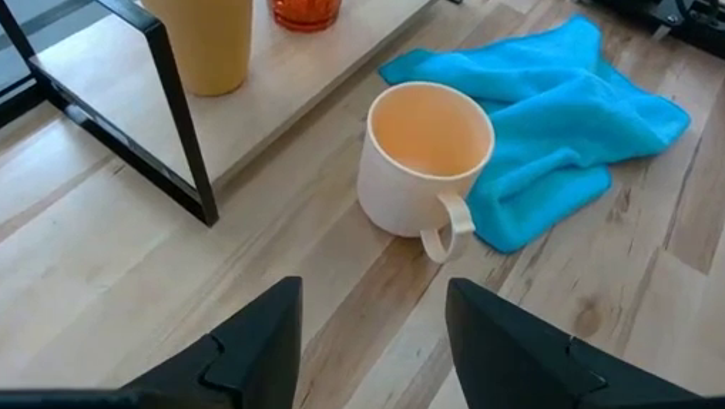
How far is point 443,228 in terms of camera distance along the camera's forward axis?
1.138 feet

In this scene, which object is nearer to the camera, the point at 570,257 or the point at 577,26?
the point at 570,257

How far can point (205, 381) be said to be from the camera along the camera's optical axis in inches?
2.37

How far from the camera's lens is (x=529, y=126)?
0.423 metres

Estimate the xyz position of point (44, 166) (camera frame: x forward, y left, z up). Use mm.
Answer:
(361, 258, 31)

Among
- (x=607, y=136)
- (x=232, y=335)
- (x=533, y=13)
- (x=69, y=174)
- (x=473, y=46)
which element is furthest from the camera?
(x=533, y=13)

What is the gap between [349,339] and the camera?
0.319m

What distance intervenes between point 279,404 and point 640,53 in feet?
1.994

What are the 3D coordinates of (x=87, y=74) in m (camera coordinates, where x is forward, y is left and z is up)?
(0.359, 0.219, 0.103)

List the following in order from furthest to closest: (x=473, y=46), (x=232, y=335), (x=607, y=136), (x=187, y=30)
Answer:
(x=473, y=46) → (x=607, y=136) → (x=187, y=30) → (x=232, y=335)

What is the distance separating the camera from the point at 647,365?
338 mm

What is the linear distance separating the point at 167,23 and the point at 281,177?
0.143 metres

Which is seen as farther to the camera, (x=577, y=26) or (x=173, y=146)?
(x=577, y=26)

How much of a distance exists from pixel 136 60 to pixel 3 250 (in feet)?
0.581

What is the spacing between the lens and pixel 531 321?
81 mm

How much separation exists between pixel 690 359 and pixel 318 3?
0.406 metres

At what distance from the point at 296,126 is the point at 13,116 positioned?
9.54 inches

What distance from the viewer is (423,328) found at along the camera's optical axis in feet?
1.085

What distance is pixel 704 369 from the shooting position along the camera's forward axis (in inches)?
13.48

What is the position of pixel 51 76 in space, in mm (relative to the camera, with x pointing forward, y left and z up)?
(353, 245, 101)

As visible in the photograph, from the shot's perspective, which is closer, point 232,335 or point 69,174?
point 232,335

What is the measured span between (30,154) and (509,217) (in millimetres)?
395

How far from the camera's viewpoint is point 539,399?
6.5 centimetres
